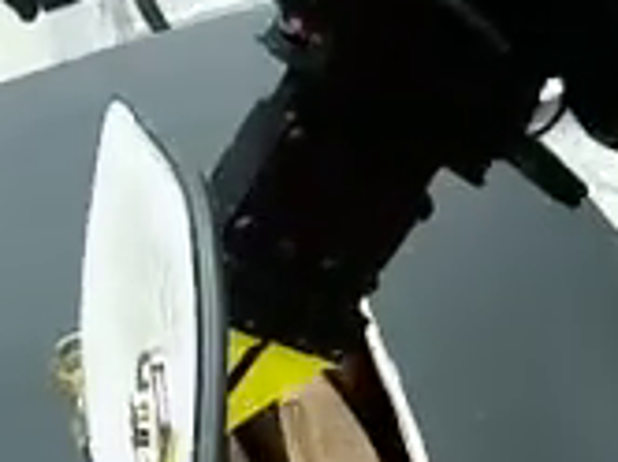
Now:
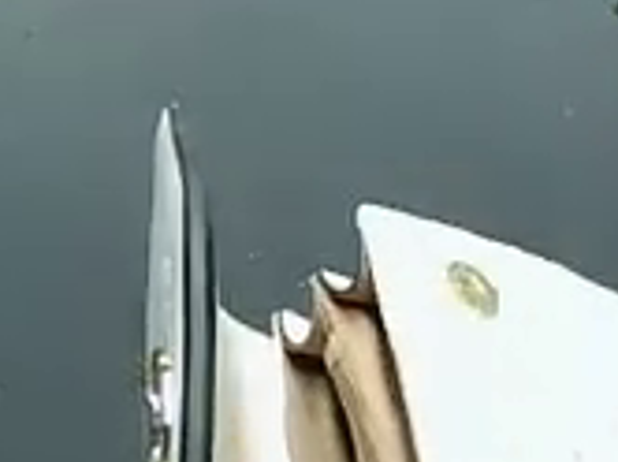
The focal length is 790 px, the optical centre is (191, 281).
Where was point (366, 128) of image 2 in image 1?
hidden
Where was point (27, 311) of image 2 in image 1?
out of view
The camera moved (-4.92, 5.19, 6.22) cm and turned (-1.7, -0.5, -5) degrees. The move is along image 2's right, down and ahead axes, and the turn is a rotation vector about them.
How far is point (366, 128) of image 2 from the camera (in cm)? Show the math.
Match in image 1: hidden, so can't triangulate
Estimated depth ≈ 41.5 cm
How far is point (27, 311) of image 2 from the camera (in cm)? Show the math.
Match in image 1: out of view, so can't triangulate
Estimated depth ≈ 36.6 cm
